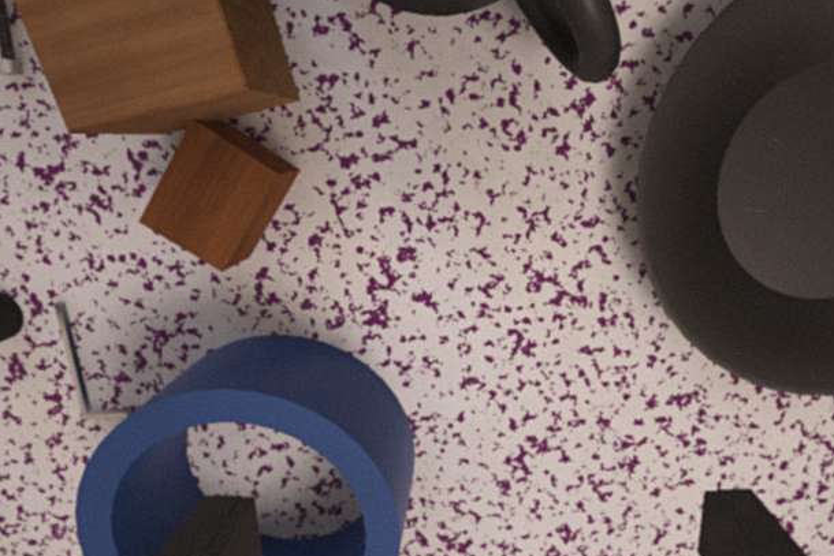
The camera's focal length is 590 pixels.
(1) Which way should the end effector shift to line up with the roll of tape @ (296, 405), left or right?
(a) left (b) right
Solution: a
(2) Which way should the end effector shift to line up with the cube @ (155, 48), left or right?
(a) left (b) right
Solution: a
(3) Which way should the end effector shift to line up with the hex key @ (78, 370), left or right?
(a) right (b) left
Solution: b
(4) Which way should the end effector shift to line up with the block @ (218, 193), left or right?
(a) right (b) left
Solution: b
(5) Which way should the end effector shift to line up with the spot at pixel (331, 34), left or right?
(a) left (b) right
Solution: a
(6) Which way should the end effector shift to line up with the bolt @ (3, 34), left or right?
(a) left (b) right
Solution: a
